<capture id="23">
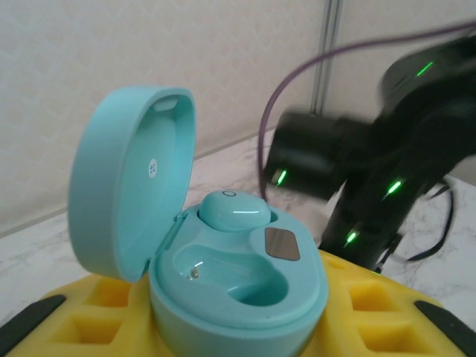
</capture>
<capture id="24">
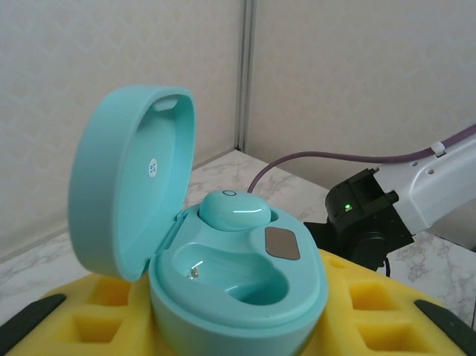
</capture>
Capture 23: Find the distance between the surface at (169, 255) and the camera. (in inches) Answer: Around 2.5 inches.
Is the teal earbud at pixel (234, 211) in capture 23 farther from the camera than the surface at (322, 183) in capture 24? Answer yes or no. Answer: No.
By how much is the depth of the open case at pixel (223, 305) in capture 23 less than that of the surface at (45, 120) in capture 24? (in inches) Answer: 19.1 inches.
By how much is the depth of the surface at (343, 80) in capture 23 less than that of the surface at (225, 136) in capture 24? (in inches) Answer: 5.5 inches.
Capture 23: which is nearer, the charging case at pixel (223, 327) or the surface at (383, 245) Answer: The charging case at pixel (223, 327).
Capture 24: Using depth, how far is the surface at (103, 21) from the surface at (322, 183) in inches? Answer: Around 27.7 inches.
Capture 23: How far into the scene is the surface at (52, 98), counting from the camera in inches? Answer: Around 19.1 inches.
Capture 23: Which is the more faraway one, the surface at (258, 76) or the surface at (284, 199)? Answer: The surface at (258, 76).
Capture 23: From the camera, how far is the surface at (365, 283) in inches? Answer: Around 2.6 inches.
